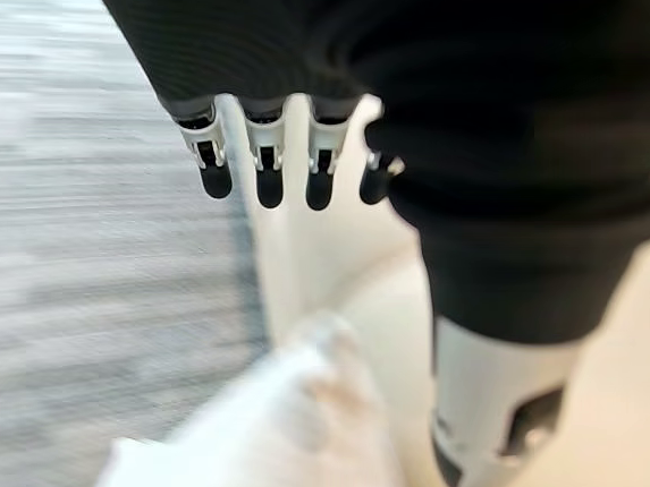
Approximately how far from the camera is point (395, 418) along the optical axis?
177 mm

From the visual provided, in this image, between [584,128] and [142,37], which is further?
[142,37]

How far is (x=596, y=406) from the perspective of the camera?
0.147 m

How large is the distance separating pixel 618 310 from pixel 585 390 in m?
0.049

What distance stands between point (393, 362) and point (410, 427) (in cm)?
3.2

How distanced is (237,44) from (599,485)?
0.192 meters

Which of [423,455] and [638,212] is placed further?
[423,455]

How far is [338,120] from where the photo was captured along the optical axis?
136 mm

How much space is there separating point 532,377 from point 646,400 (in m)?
0.149

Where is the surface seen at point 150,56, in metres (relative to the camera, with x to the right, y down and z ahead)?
(-0.038, -0.041, 0.079)

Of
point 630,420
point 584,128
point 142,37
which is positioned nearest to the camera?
point 584,128

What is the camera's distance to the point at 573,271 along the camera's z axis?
0.168 feet

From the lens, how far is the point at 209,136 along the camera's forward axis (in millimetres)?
153

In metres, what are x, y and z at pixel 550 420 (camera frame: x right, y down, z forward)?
(0.041, 0.032, 0.064)

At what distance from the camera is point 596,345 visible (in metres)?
0.161

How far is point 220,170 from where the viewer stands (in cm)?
17.4

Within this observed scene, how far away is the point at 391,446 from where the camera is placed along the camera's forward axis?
0.162 m

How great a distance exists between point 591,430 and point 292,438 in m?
0.122

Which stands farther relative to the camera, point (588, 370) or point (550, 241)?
point (588, 370)

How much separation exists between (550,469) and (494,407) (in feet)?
0.374

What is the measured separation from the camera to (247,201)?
62.8cm

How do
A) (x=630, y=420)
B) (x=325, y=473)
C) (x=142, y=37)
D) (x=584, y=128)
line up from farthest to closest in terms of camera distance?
(x=630, y=420), (x=325, y=473), (x=142, y=37), (x=584, y=128)

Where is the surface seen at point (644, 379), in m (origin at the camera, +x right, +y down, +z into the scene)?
(0.143, 0.061, 0.157)
